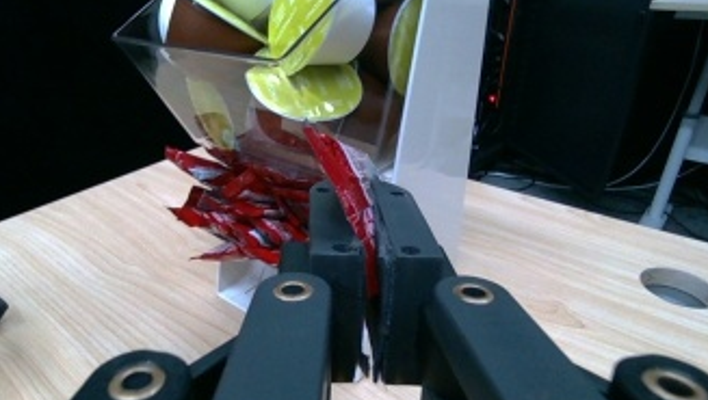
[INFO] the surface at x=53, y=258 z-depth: 40.2 centimeters
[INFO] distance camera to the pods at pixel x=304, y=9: 20.3 centimeters
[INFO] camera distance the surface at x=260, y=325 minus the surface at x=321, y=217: -3.2 centimeters
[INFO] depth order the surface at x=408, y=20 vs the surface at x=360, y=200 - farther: the surface at x=408, y=20
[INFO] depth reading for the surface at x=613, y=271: 39.5 centimeters
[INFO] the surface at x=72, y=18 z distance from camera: 89.1 centimeters
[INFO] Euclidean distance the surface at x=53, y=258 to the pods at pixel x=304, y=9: 34.6 centimeters
